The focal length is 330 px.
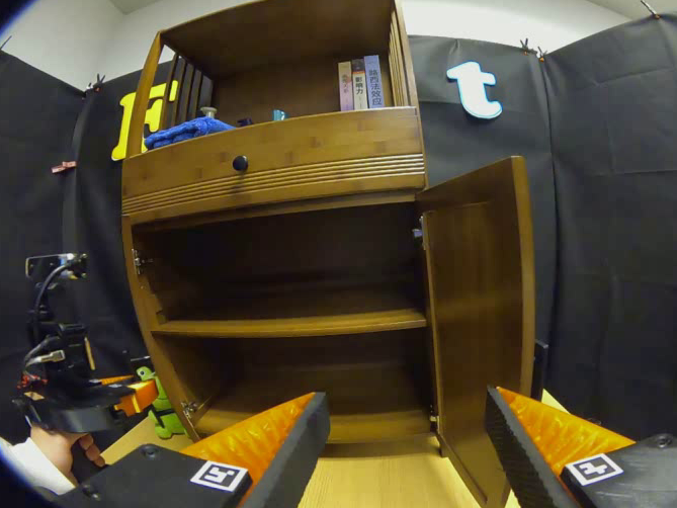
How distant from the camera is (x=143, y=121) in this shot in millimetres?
562

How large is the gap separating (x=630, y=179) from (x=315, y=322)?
1035 mm

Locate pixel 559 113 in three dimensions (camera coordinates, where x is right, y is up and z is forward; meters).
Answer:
(0.840, 0.641, 0.944)

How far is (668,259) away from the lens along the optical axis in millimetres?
571

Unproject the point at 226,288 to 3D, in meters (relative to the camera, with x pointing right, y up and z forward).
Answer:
(-0.345, -0.119, 0.942)

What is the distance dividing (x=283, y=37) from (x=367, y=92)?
31.8 centimetres

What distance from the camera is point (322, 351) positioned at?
0.955 meters

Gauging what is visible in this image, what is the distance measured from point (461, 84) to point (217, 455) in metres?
1.276

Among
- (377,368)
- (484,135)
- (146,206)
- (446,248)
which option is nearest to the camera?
(446,248)

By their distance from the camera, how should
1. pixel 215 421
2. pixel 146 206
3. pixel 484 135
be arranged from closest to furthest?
1. pixel 146 206
2. pixel 215 421
3. pixel 484 135

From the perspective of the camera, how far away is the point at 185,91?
74.2cm

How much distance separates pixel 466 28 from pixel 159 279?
149.3 cm

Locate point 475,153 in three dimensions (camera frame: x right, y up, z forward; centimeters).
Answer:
(46.6, 40.5, 100.8)

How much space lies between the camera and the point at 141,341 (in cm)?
101.4

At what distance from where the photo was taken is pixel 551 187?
1.019m

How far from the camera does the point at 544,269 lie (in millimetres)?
1048

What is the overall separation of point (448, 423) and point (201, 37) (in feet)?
3.689

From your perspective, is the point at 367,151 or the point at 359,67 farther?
the point at 359,67

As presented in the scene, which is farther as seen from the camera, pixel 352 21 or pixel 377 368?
pixel 377 368

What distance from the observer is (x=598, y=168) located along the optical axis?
0.806 metres

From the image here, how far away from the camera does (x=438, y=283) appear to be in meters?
0.443

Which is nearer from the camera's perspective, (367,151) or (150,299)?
(367,151)

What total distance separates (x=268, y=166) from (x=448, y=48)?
1037mm
